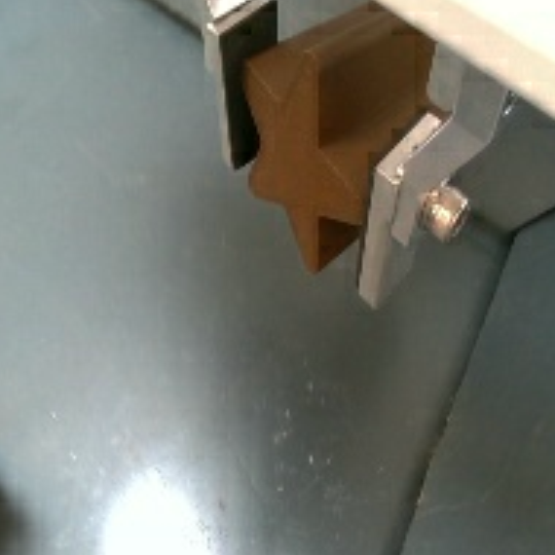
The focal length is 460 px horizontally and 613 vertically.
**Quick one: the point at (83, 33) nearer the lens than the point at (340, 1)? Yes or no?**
no

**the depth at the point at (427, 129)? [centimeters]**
about 10.0 cm

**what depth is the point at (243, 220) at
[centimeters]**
about 23.3 cm

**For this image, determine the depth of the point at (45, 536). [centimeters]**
about 16.3 cm

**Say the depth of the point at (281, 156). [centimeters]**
about 13.2 cm

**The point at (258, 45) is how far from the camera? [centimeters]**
about 13.8 cm

